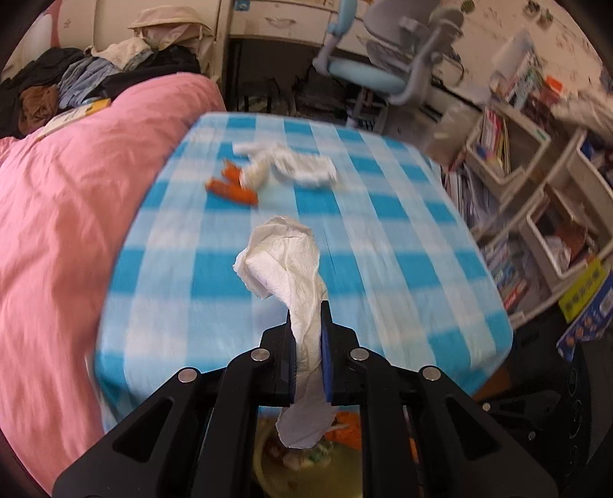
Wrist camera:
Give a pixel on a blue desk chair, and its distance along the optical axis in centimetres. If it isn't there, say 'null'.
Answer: (368, 73), 59.8 cm
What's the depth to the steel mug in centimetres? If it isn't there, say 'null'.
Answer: null
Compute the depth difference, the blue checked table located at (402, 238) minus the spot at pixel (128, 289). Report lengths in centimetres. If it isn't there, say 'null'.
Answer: 12.2 cm.
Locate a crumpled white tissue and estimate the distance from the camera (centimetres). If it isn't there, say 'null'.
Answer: (284, 261), 11.3 cm
